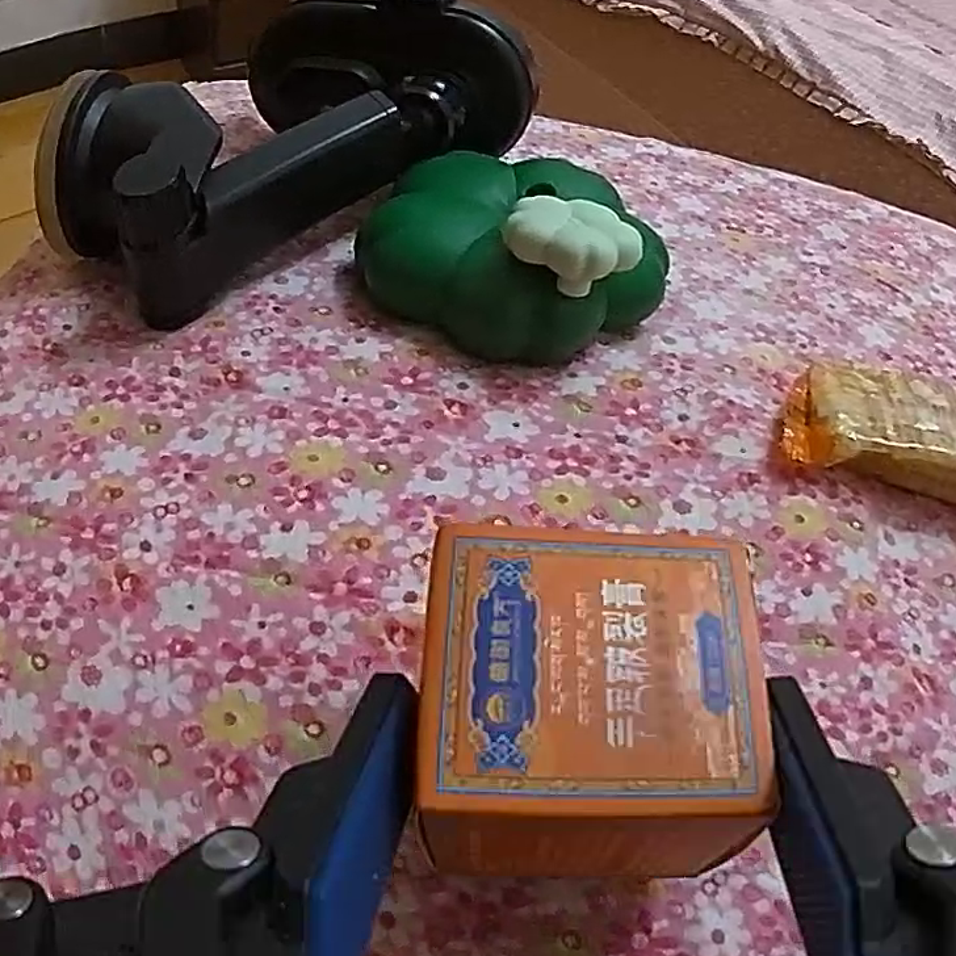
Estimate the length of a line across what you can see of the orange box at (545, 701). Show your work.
Physical size: about 4.6 cm
Edge pixels: (422, 697), (767, 710)
Size in the image = sqrt((767 - 422)^2 + (710 - 697)^2) = 345 px
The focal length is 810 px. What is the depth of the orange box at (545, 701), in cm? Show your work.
Distance from the camera = focal length * physical size / size in the image = 810 * 4.6 / 345 = 10.8 cm
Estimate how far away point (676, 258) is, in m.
0.279
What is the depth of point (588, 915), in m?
0.132
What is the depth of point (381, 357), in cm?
21.4
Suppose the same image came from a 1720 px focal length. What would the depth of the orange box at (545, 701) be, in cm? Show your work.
Distance from the camera = focal length * physical size / size in the image = 1720 * 4.6 / 345 = 22.9 cm
